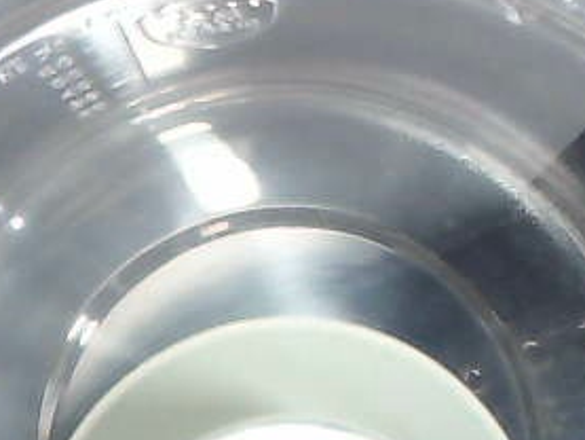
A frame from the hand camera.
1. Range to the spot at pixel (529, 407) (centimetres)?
25.9 cm
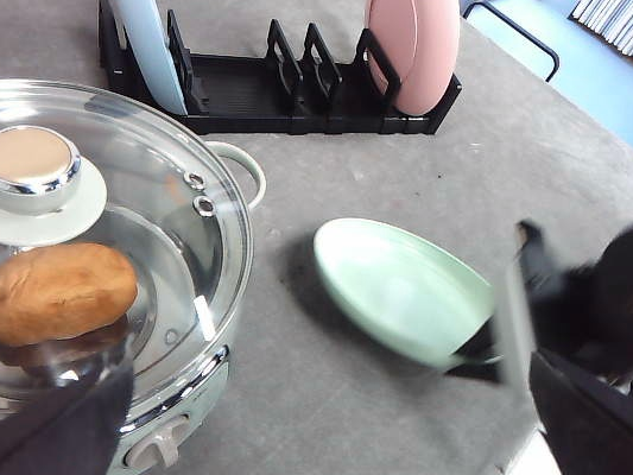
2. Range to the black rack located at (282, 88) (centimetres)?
67.0 cm
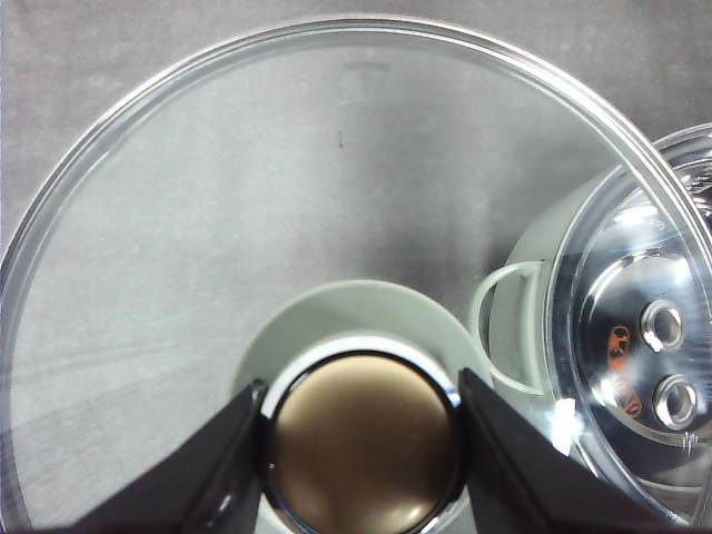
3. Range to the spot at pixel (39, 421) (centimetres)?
39.7 cm
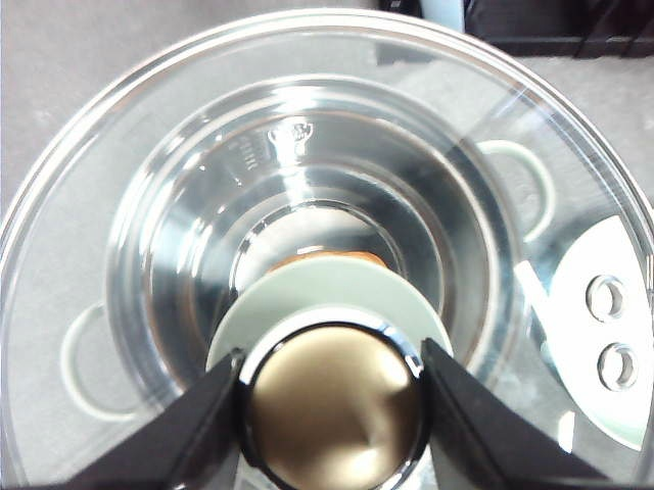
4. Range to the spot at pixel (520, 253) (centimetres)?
26.7 cm
